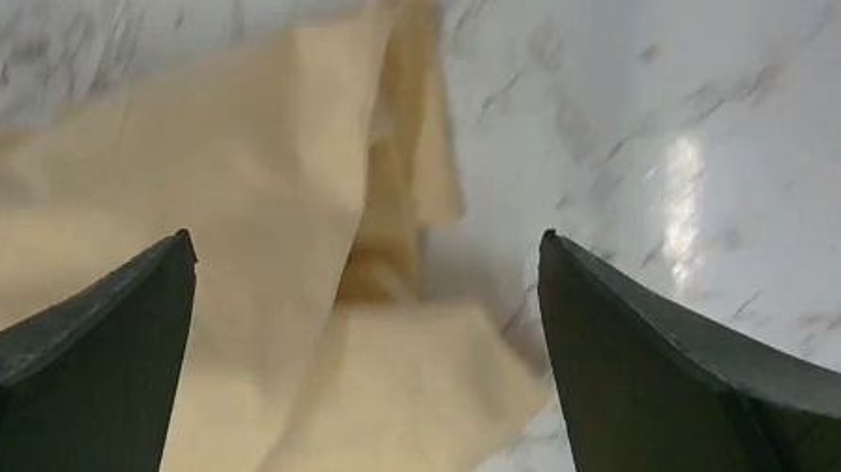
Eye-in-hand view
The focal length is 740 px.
What's the camera depth reading for the yellow cloth near <341, 401> in centimetres? Just the number.
=> 27.6
How far is the yellow cloth near <341, 401> laterally from where the fingertips are in centimetres?
=> 1.0 left
